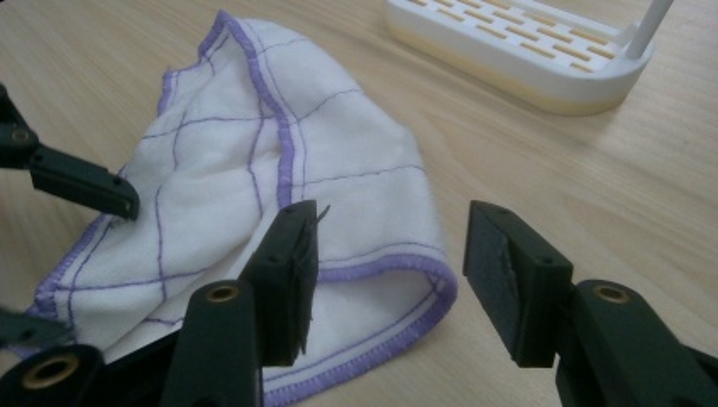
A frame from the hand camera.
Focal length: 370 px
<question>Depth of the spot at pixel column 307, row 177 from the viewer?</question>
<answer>17.0 centimeters.</answer>
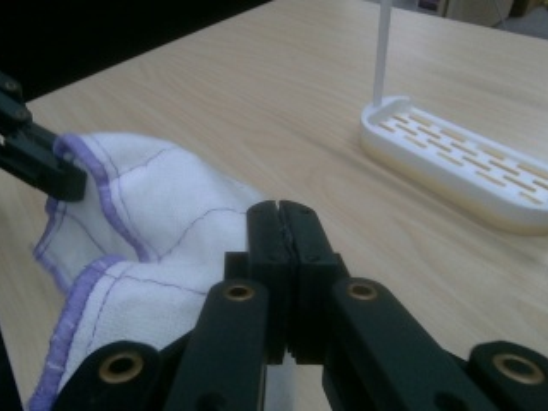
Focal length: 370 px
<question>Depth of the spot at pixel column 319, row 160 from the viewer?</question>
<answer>32.9 centimeters.</answer>
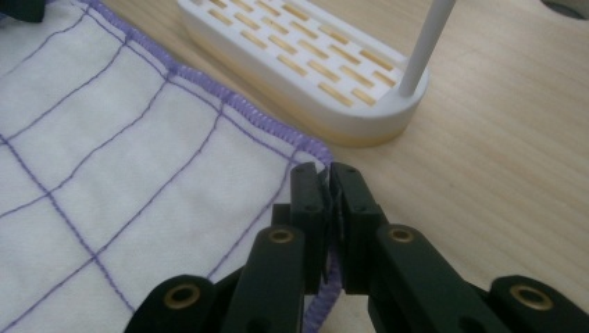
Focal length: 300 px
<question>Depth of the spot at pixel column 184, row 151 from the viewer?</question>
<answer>15.6 centimeters.</answer>
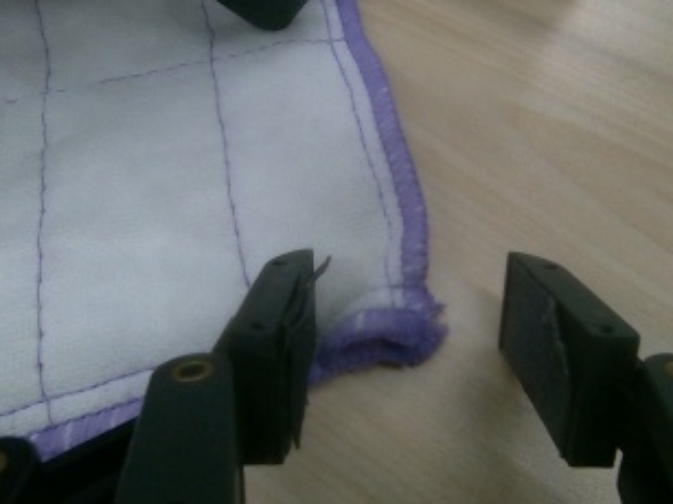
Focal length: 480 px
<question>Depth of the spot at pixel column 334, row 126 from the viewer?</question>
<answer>13.4 centimeters.</answer>
